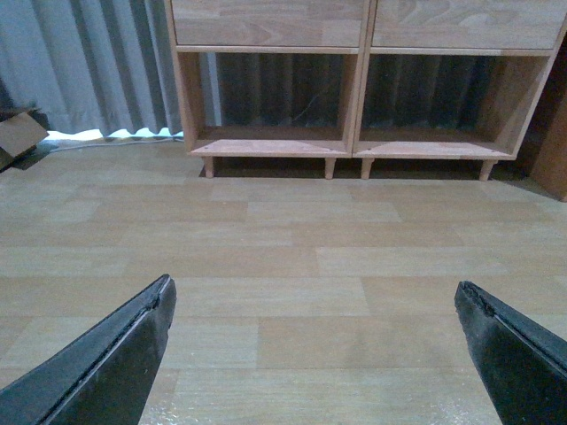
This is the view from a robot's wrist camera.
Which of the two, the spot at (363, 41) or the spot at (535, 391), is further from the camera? The spot at (363, 41).
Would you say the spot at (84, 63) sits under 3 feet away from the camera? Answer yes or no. No.
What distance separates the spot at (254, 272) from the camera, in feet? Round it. 3 feet.
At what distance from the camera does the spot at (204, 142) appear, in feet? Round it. 5 feet.
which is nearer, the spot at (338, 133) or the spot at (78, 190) The spot at (78, 190).
